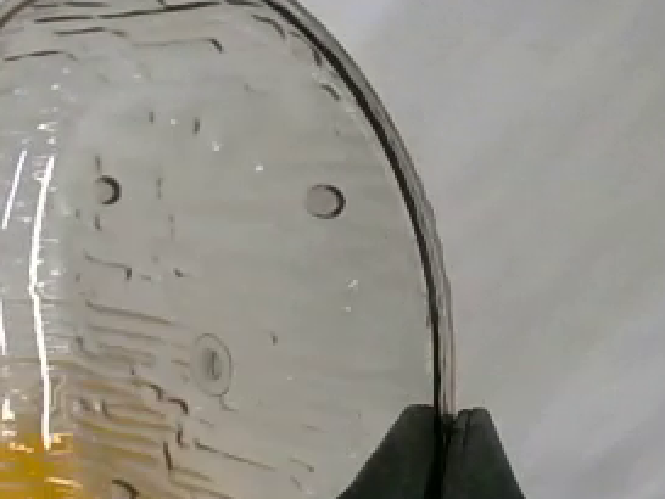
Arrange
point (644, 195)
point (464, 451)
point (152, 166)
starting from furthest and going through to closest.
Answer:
point (644, 195) > point (152, 166) > point (464, 451)

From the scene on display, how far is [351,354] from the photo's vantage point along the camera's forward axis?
0.521ft

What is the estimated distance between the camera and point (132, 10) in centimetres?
17.6

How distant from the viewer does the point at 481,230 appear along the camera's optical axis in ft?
0.810

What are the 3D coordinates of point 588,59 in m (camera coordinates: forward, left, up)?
(0.228, -0.062, 0.046)

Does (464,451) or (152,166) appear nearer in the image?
(464,451)

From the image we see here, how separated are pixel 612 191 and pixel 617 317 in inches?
1.18

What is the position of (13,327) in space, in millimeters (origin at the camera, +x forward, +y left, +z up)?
(197, 61, -16)

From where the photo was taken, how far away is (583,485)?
22.1 centimetres

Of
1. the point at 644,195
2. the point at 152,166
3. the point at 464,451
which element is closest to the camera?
the point at 464,451

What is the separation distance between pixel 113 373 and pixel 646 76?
0.438 ft

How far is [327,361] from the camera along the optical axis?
6.34 inches

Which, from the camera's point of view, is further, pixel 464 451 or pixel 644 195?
pixel 644 195

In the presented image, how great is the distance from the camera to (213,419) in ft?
0.570

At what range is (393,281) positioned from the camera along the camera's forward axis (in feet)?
0.508

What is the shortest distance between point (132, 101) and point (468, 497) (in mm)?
106

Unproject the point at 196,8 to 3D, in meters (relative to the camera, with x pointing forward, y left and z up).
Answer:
(0.169, 0.022, 0.040)

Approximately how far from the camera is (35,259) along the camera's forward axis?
0.193 m

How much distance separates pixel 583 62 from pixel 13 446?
153 millimetres

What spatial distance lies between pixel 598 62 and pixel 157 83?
0.108 meters

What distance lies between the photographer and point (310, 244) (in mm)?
161

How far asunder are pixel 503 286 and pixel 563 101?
0.159 feet
